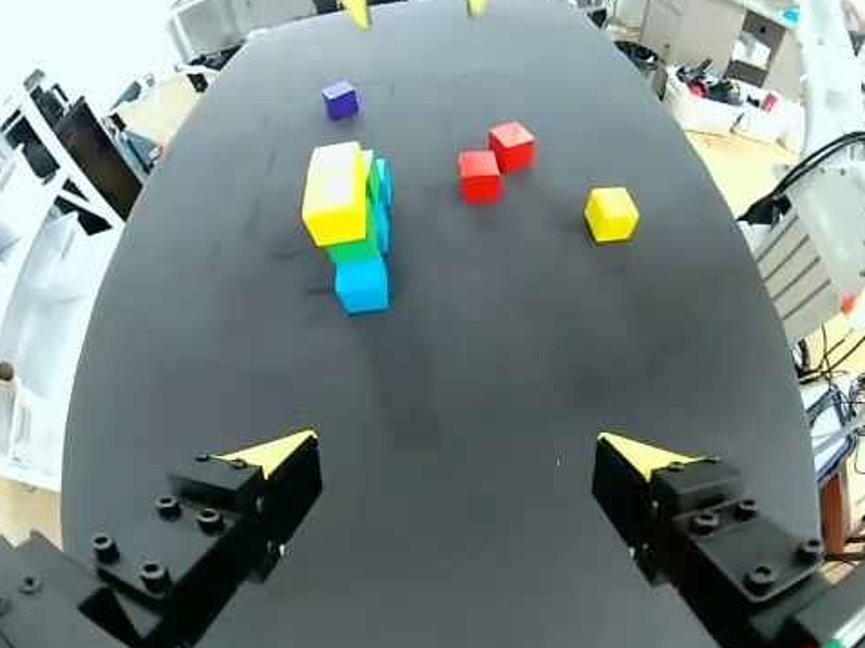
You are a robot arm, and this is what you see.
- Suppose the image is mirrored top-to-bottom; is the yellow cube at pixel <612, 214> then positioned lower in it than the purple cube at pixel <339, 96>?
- no
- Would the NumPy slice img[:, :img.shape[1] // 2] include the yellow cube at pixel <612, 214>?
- no
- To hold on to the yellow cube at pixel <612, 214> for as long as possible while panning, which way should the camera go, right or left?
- right
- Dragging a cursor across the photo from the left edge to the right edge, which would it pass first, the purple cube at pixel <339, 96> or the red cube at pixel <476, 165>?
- the purple cube
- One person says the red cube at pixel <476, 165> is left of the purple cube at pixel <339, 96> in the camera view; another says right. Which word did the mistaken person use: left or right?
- left
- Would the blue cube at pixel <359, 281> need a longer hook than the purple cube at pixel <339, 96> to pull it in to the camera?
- no
